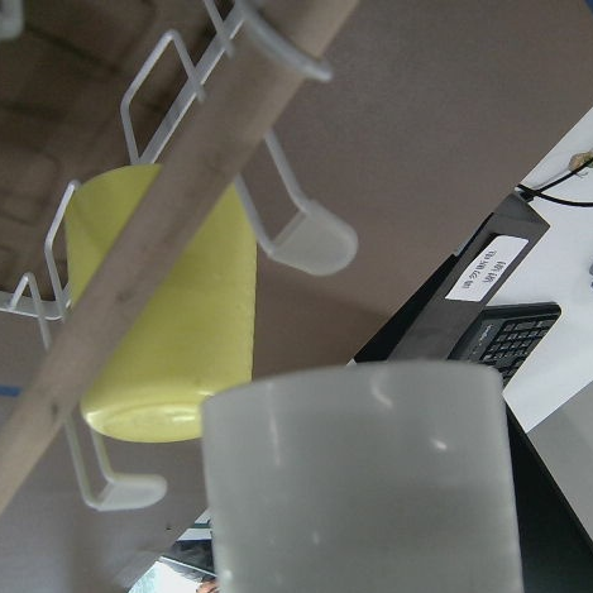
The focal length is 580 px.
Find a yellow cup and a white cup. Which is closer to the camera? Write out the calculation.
Yellow cup: at (187, 347), depth ≈ 18.6 cm
White cup: at (359, 481), depth ≈ 10.3 cm
Compare the depths: 10.3 < 18.6
Closer: white cup
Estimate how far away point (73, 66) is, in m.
0.257
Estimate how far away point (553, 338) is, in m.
0.856
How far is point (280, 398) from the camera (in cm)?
10.9
